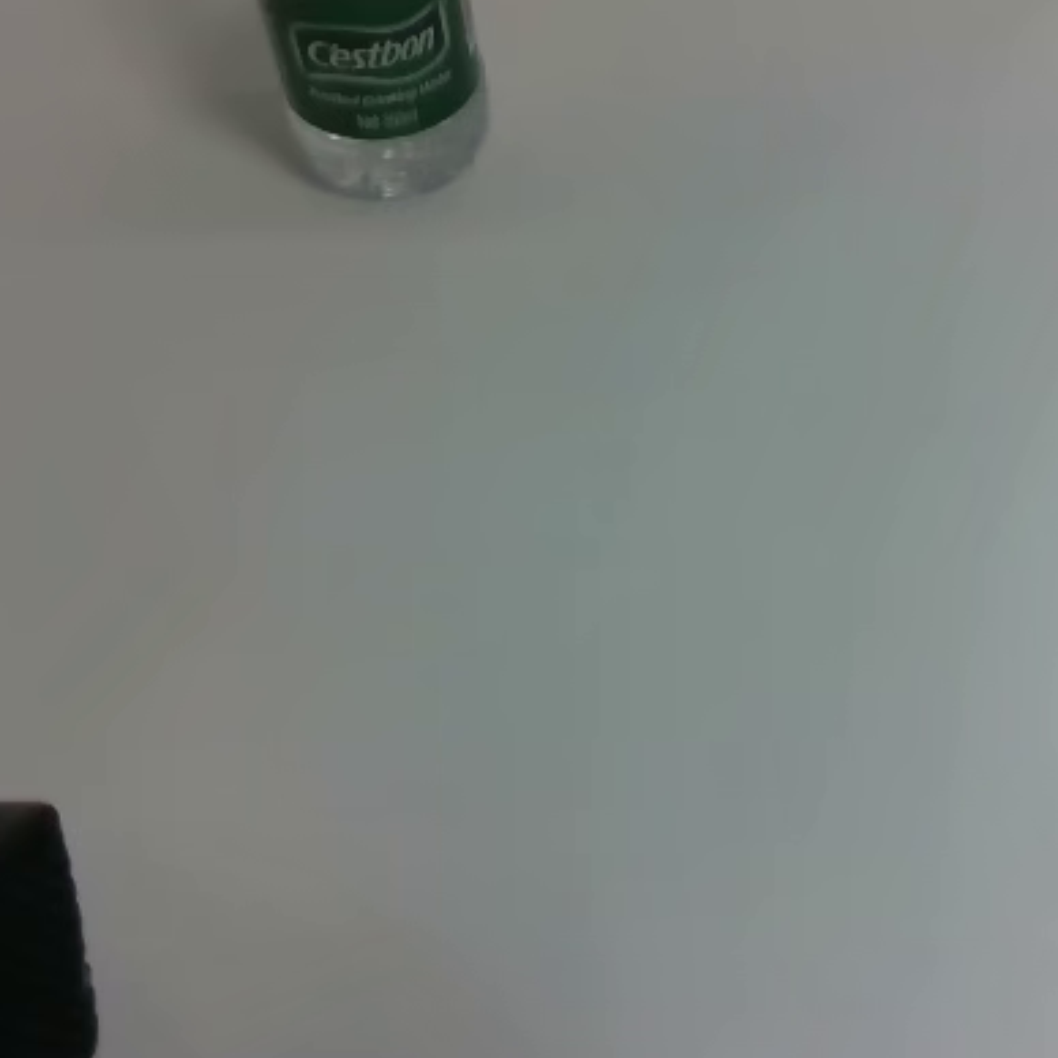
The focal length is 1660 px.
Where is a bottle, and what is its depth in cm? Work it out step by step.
Location: (364, 36)
Opposite edges: (270, 43), (469, 11)
Apparent span = sqrt((469 - 270)**2 + (43 - 11)**2) = 202 px
Actual span ~ 5.4 cm
Distance from the camera = focal length * actual span / apparent span = 1660 * 5.4 / 202 = 44.4 cm
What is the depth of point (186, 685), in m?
0.380
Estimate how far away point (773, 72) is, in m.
0.529
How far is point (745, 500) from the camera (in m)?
0.424
